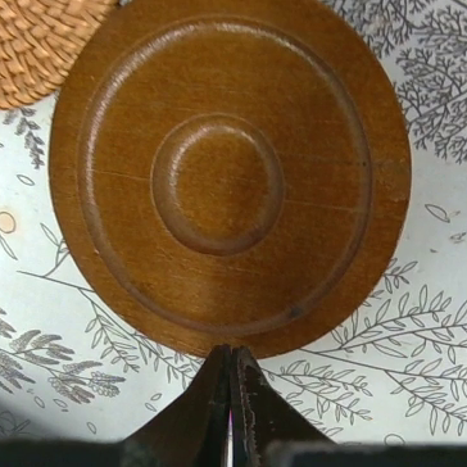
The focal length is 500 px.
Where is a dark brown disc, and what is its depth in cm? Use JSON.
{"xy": [231, 146], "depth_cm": 14.2}
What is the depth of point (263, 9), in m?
0.130
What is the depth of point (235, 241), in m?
0.150
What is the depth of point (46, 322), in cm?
19.0
